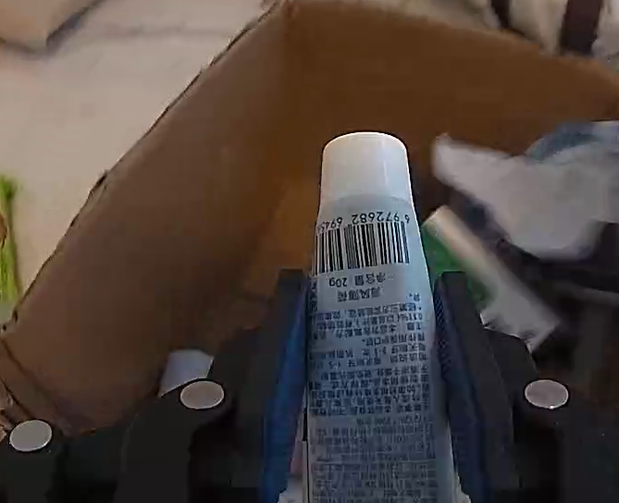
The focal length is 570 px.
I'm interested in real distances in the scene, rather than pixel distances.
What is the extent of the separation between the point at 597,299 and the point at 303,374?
0.145 metres

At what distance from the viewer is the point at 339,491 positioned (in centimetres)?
9.5

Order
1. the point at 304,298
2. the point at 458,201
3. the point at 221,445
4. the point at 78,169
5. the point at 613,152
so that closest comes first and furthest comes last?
the point at 221,445, the point at 304,298, the point at 613,152, the point at 458,201, the point at 78,169

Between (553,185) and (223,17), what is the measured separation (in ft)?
1.498

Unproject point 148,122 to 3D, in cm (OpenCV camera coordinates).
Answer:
(-13.9, -10.5, 46.4)

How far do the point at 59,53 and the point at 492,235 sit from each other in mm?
495

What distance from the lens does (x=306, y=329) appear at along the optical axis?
110 mm

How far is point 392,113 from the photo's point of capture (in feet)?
1.065

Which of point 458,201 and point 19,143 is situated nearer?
point 458,201

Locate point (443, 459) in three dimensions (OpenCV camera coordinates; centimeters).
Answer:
(2.2, 3.7, 9.2)

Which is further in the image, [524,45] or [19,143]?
[19,143]

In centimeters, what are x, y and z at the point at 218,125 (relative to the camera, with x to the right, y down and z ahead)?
(-4.5, -6.0, 26.9)

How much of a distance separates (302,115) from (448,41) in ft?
0.360

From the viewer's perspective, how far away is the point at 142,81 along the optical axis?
49.9 cm

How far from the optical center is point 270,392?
0.085 meters

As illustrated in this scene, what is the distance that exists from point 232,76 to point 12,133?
301mm

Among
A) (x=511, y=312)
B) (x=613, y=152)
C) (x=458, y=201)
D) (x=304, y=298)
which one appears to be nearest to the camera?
(x=304, y=298)

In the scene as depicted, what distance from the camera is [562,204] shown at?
0.695 feet

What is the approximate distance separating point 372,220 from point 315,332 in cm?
2.5

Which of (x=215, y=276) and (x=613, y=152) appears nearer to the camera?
(x=613, y=152)

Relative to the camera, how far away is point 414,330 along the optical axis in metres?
0.104

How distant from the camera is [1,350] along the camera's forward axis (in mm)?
166

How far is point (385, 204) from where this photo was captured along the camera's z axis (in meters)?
0.113
